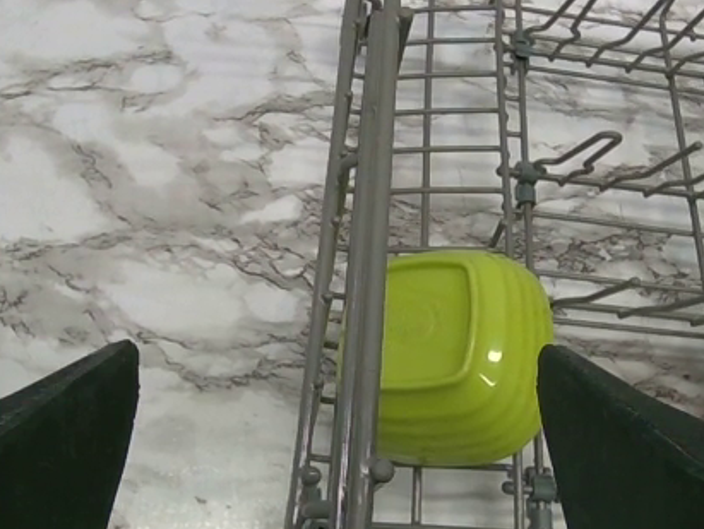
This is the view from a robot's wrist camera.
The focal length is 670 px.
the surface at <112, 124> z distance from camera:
17.5 inches.
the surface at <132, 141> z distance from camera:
17.3 inches.
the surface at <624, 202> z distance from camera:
18.0 inches.
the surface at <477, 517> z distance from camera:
13.7 inches.
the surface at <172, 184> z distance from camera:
16.8 inches.
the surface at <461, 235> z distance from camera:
17.0 inches.
